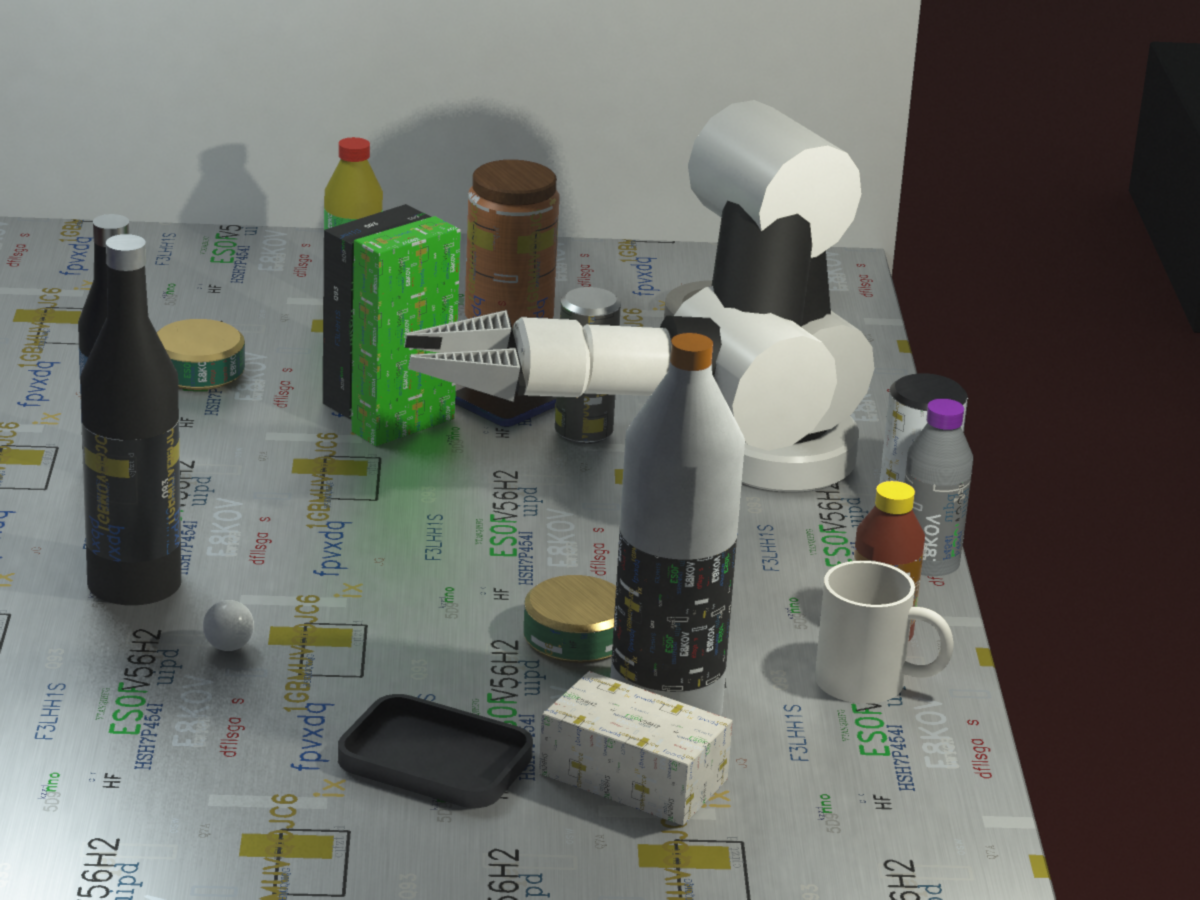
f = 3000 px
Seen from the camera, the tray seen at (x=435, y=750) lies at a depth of 2.2 metres.
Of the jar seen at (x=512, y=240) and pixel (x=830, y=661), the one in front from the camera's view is pixel (x=830, y=661).
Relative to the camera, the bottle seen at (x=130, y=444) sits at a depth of 2.3 metres.
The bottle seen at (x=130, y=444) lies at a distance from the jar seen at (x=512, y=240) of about 0.6 metres.
